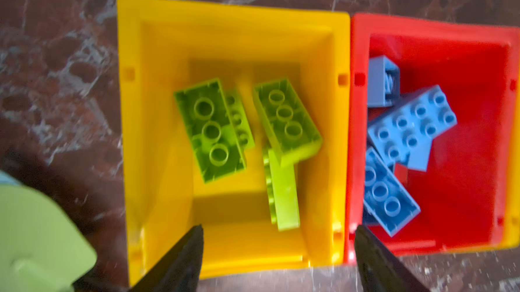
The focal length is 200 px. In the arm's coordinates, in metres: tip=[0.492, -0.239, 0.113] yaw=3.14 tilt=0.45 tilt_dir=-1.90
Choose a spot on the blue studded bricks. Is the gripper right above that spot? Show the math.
Blue studded bricks: at (411, 124)
Where the gripper would land: (261, 178)
Error right in the picture ~ 0.115 m
Error up in the picture ~ 0.048 m
Picture right, in the arm's axes = (cos(yaw), sin(yaw)) = (cos(3.14), sin(3.14)) = (-1.000, 0.002)
Picture up, in the arm's axes = (-sin(yaw), cos(yaw)) = (-0.002, -1.000)
Move = error right * picture right + error up * picture up = 0.115 * (-1.000, 0.002) + 0.048 * (-0.002, -1.000) = (-0.115, -0.048) m
Goal = tip + move = (0.492, -0.239) + (-0.115, -0.048) = (0.377, -0.287) m
Length of the move = sqrt((-0.115)**2 + (-0.048)**2) = 0.125 m
Lined up (within 0.02 m)? 0.125 >= 0.02, so no
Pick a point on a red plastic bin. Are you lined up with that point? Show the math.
Red plastic bin: at (472, 163)
Where the gripper would land: (261, 178)
Error right in the picture ~ 0.160 m
Error up in the picture ~ 0.019 m
Picture right, in the arm's axes = (cos(yaw), sin(yaw)) = (cos(3.14), sin(3.14)) = (-1.000, 0.002)
Picture up, in the arm's axes = (-sin(yaw), cos(yaw)) = (-0.002, -1.000)
Move = error right * picture right + error up * picture up = 0.160 * (-1.000, 0.002) + 0.019 * (-0.002, -1.000) = (-0.160, -0.019) m
Goal = tip + move = (0.492, -0.239) + (-0.160, -0.019) = (0.332, -0.258) m
Length of the move = sqrt((-0.160)**2 + (-0.019)**2) = 0.161 m
Lined up (within 0.02 m)? 0.161 >= 0.02, so no
